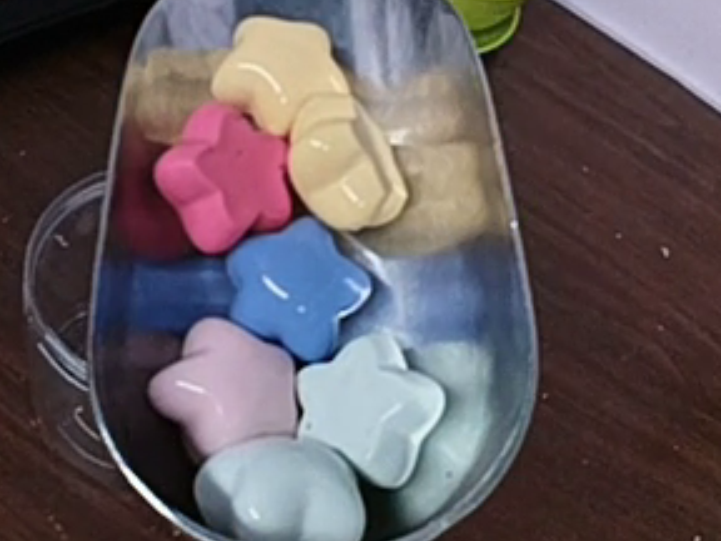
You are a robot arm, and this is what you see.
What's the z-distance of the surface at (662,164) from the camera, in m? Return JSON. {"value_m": 0.520}
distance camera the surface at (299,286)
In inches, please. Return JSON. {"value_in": 5.1}
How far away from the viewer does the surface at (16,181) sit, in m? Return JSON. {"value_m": 0.377}
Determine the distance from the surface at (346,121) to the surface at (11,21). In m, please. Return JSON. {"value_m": 0.319}
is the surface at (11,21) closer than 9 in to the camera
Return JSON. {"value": false}
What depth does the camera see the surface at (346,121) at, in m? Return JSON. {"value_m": 0.131}
